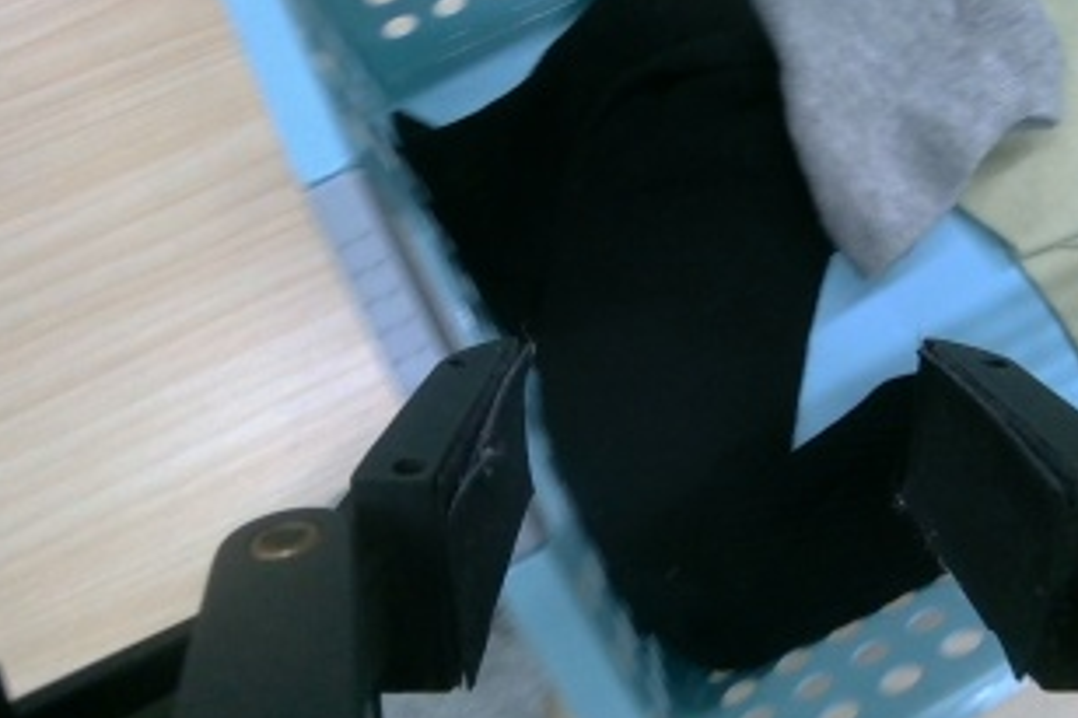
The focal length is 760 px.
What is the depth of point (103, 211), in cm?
21.5
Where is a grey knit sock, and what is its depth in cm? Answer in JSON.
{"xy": [908, 22], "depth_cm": 21.6}
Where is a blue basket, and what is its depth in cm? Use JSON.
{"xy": [407, 15], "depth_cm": 20.2}
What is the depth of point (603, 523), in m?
0.186
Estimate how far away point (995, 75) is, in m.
0.186
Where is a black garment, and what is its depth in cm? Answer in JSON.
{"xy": [624, 201], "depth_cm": 21.2}
